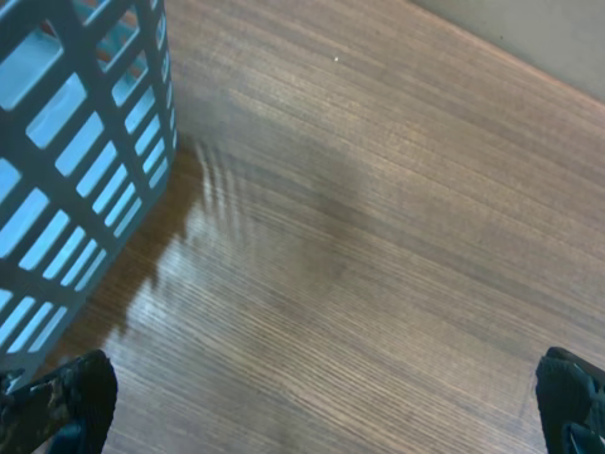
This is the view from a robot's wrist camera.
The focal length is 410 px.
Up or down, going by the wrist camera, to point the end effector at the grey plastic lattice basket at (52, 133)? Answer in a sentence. The gripper should go up.
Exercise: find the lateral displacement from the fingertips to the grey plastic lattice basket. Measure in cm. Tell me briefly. 10 cm to the left, approximately.
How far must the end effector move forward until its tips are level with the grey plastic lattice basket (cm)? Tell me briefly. About 7 cm along the axis.
